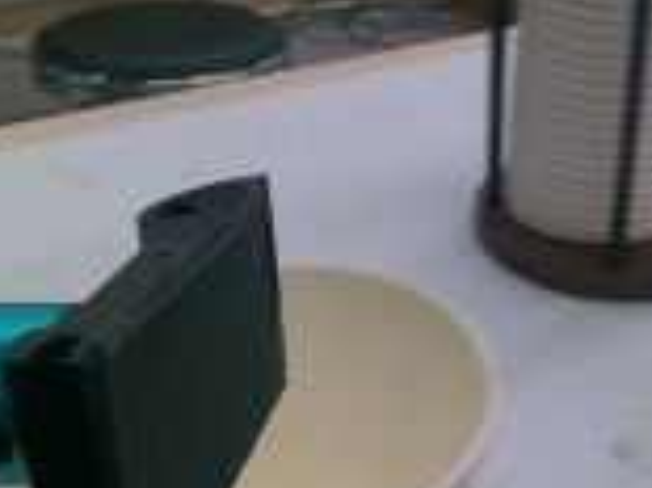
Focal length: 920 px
Between pixel 410,140 and pixel 376,82, the nearer to the camera turns out to be pixel 410,140.
Of pixel 317,111 and pixel 23,103, nearest the camera position is pixel 317,111.
Looking through the camera, pixel 35,464 is about three inches away.
From the viewpoint of this photo, pixel 254,157 is seventeen inches away.
Along the camera's viewing axis, pixel 502,191 is fourteen inches out.
